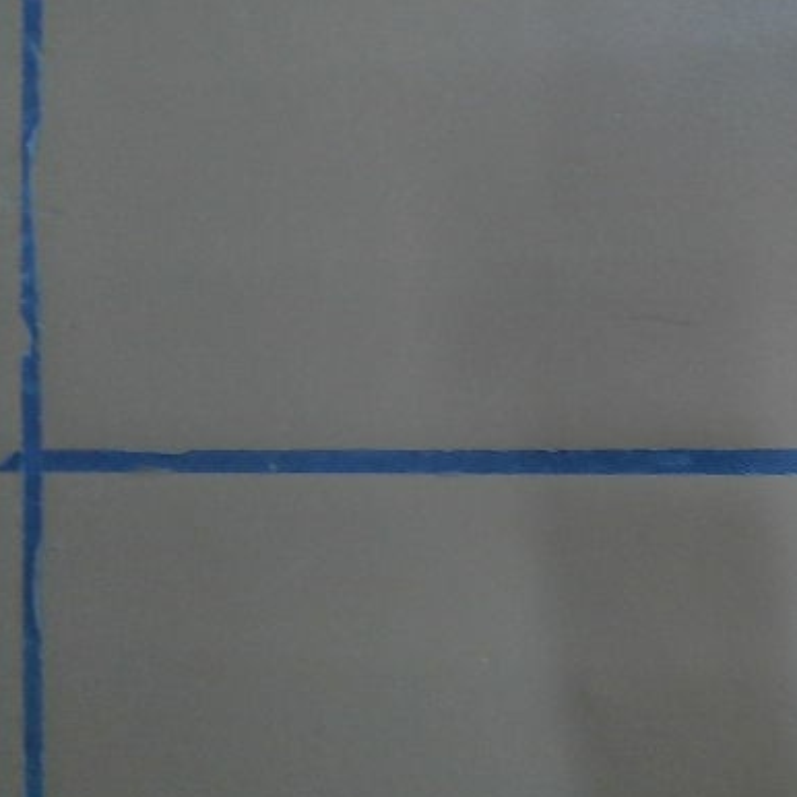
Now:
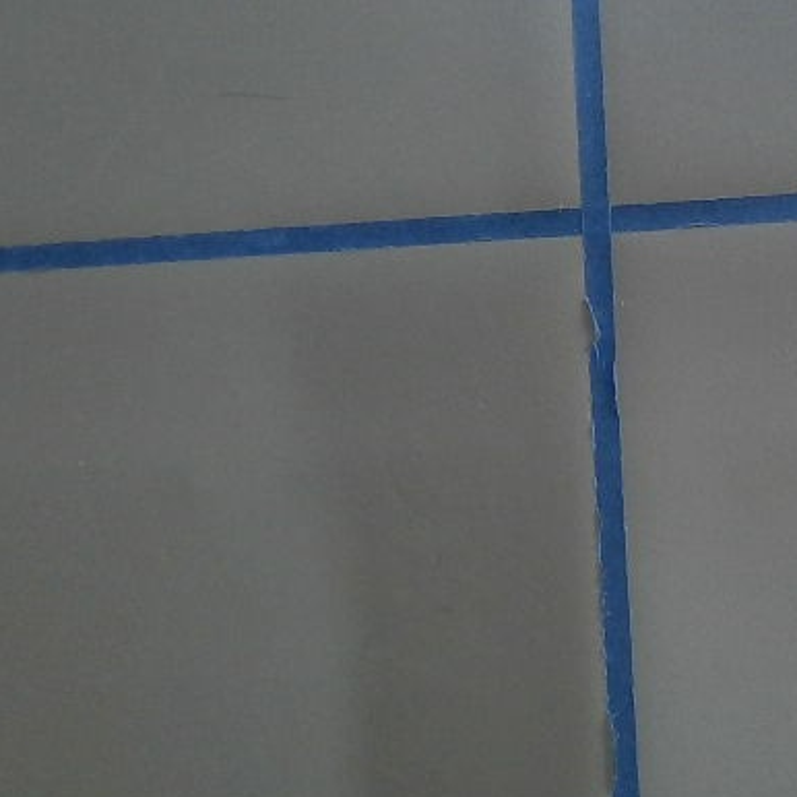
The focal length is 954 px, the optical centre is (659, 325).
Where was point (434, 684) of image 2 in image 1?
out of view
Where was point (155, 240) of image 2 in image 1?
[563, 452]
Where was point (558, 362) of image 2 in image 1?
out of view
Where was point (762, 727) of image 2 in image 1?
out of view
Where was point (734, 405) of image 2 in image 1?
out of view
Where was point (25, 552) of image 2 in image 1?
[430, 738]
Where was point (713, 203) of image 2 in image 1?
out of view
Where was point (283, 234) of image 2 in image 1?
[688, 455]
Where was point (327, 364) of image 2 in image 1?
[726, 584]
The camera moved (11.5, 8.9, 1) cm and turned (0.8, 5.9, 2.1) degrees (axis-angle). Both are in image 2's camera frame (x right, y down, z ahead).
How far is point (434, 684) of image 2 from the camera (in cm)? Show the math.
In image 1: out of view, so can't triangulate
Depth ≈ 34.9 cm
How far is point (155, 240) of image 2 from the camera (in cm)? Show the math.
In image 1: (563, 452)
Lens distortion: small
With the camera's turn undone = (563, 452) rotated by (-0.8, -5.9, -2.1) degrees = (467, 473)
Parallax in x = 467 − 155 = 312 px
Pixels from centre = 467 − 659 = -192 px
Depth = (focal length × move right − pixels from centre × move ahead) / parallax = (954 × 11.5 − (-192) × 1) / 312 = (10971 − (-192)) / 312 = 11163 / 312 = 35.8 cm
